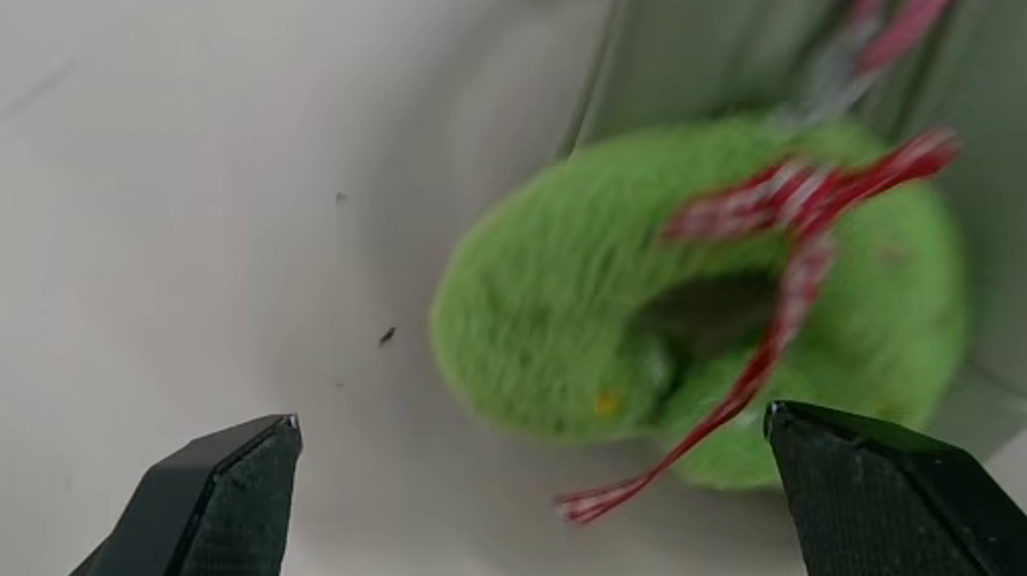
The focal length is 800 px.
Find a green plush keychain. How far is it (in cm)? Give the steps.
Pixel: (688, 275)
Opposite edges: (707, 124), (924, 424)
Size in the image = √((924 - 707)² + (424 - 124)²) = 370 px
Physical size ≈ 5.8 cm
Depth = focal length · physical size / size in the image = 800 · 5.8 / 370 = 12.5 cm
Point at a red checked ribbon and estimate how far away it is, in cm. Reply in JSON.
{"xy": [795, 199], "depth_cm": 10.9}
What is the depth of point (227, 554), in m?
0.074
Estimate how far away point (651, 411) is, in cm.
13.4
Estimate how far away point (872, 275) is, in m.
0.114
